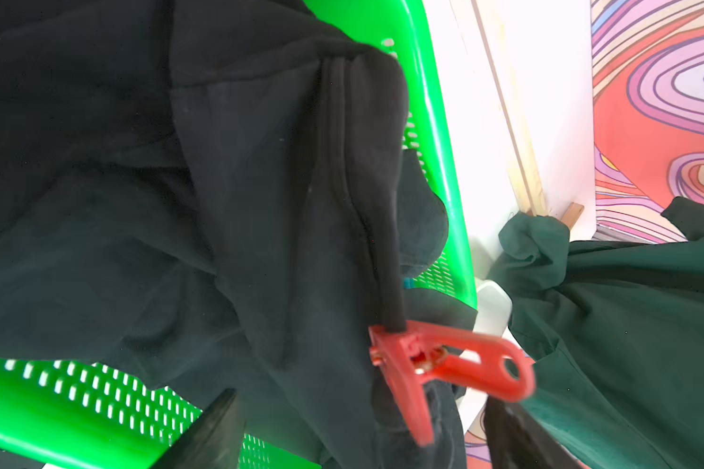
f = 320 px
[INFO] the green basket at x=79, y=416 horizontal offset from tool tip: 13.1cm to the left
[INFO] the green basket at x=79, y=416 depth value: 14.8cm
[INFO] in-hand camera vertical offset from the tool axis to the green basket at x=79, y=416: 5.2cm down
